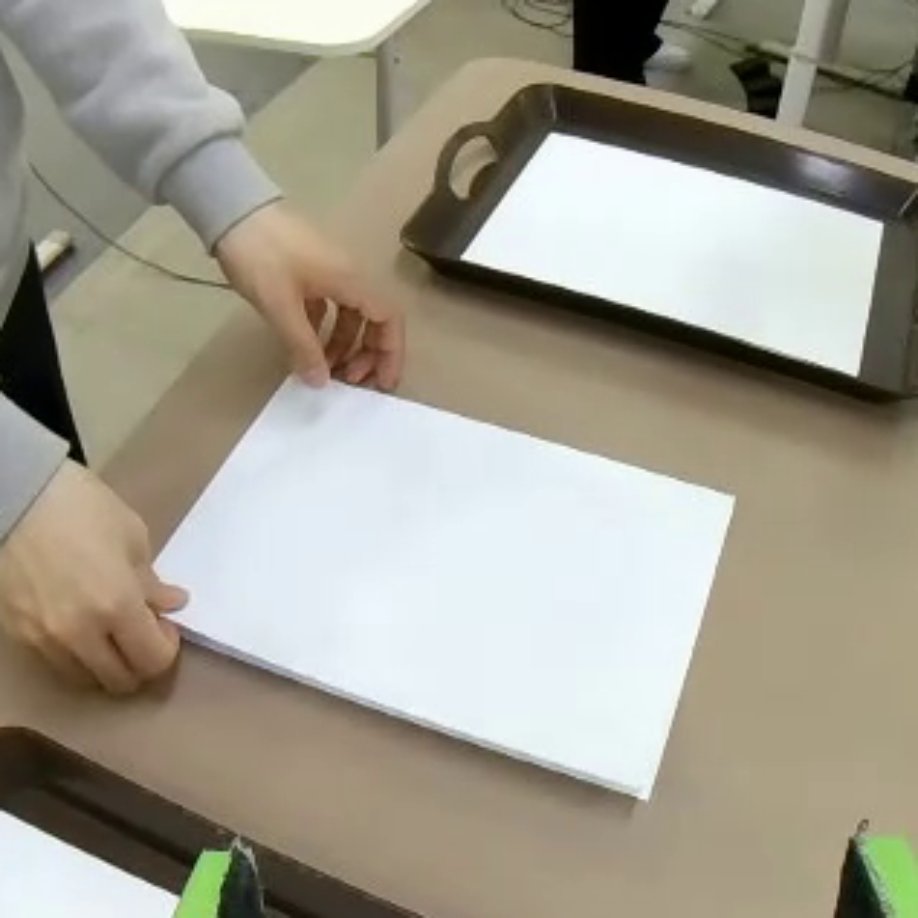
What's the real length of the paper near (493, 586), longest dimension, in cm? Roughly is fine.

~29 cm

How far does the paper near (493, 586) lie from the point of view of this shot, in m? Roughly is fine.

~0.58 m

